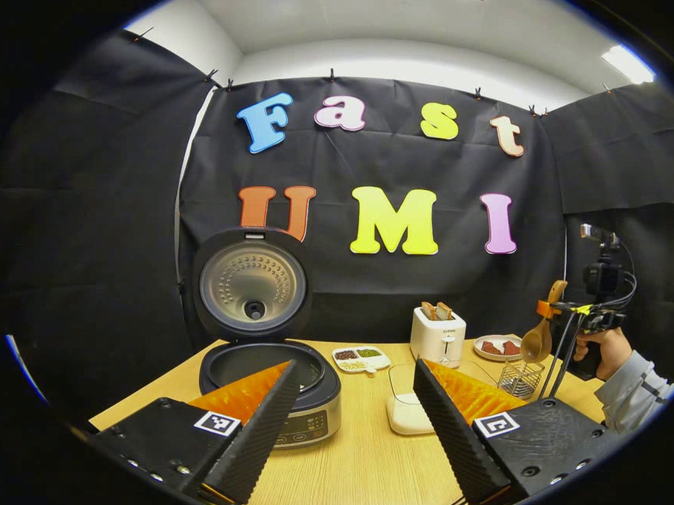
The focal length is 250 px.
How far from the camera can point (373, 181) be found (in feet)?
2.971

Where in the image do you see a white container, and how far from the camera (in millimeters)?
[409, 413], 342 millimeters

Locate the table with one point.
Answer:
[369,472]

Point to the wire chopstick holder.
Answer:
(519, 379)

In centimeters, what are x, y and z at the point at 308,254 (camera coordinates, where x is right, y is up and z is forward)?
(-5.2, -0.5, 44.6)

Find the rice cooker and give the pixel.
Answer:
[319,397]

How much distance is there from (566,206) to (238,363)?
135.4 cm

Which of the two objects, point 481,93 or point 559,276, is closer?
point 559,276

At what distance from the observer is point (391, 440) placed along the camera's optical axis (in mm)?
296

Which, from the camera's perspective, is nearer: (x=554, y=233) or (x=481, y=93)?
(x=554, y=233)

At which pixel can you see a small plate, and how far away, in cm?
(497, 349), 58.7 cm

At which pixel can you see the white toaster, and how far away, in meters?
(439, 337), 0.533 meters

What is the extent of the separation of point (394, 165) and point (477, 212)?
40.2cm

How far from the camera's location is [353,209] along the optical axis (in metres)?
0.904

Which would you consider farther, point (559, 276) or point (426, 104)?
point (426, 104)

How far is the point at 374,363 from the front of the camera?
2.002ft

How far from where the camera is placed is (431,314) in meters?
0.601

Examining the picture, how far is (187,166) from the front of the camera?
0.888 m

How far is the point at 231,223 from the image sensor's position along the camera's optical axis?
894 millimetres

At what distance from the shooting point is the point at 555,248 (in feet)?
2.437

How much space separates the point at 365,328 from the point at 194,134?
1225 millimetres

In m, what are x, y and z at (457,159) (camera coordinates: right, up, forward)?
(0.503, 0.459, 0.898)

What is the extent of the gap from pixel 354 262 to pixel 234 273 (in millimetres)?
538
